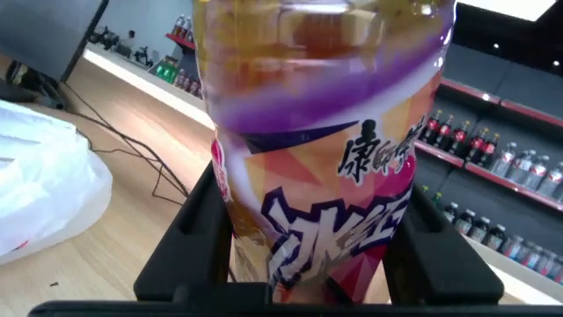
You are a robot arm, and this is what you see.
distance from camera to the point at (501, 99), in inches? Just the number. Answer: 55.6
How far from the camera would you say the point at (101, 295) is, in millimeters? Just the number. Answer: 277
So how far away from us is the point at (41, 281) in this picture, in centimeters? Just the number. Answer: 25.9
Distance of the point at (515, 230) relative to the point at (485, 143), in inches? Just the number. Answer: 18.1
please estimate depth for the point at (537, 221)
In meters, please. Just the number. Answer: 1.373
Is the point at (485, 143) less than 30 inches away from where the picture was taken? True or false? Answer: false
